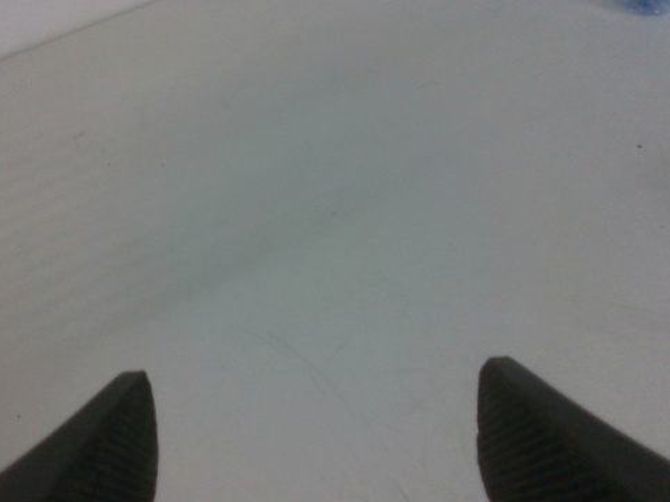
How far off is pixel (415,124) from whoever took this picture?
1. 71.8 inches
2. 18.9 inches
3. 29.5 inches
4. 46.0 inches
2. 18.9 inches

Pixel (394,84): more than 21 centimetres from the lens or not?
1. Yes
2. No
1. Yes

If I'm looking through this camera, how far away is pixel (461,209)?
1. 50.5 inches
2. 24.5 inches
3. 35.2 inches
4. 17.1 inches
4. 17.1 inches

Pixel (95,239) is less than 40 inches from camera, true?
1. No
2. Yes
2. Yes

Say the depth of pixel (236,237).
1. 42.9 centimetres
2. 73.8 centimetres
1. 42.9 centimetres

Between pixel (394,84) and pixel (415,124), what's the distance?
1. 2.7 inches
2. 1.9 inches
2. 1.9 inches

